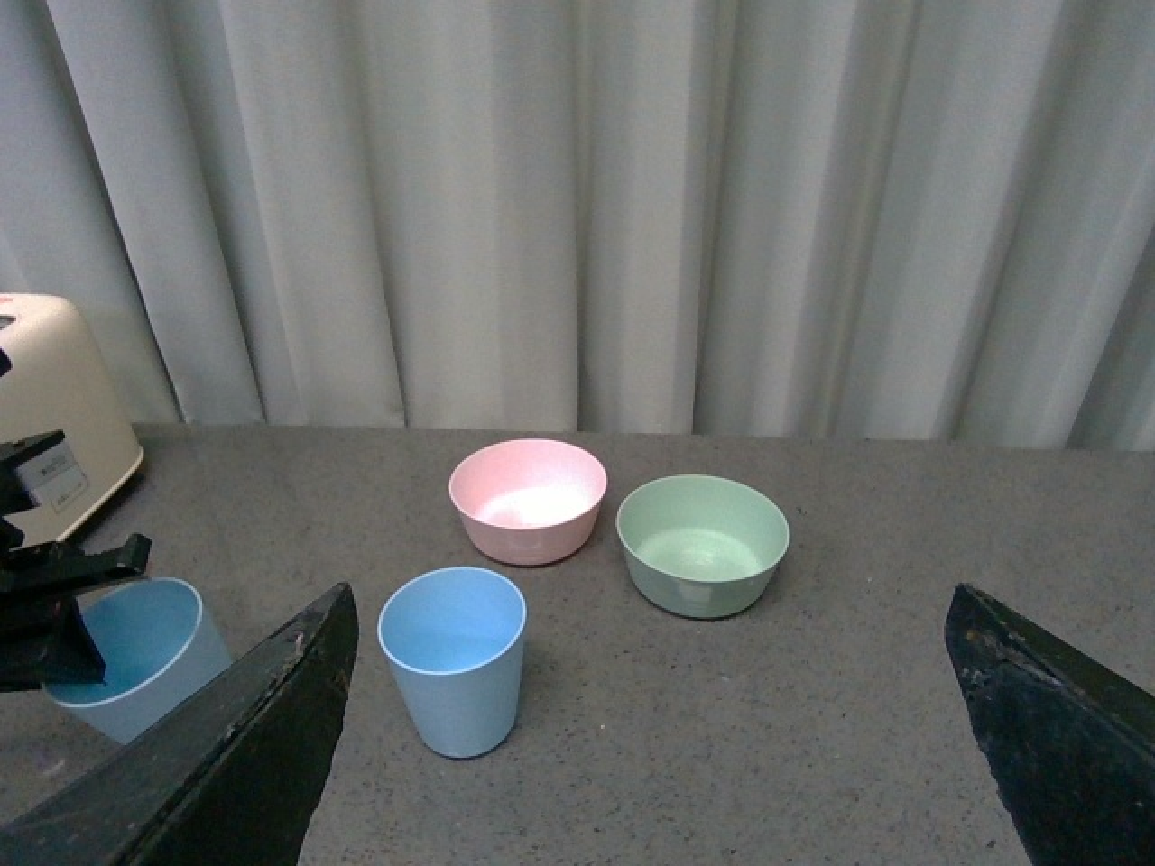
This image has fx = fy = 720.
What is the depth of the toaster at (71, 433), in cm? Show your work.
Real size ≈ 17.7 cm
Edge pixels: (71, 304), (71, 533)
Size in the image = 533 - 304 = 229 px
Depth = focal length × real size / size in the image = 720 × 17.7 / 229 = 55.7 cm
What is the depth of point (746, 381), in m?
0.706
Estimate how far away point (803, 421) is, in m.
0.720
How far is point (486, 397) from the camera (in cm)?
69.1
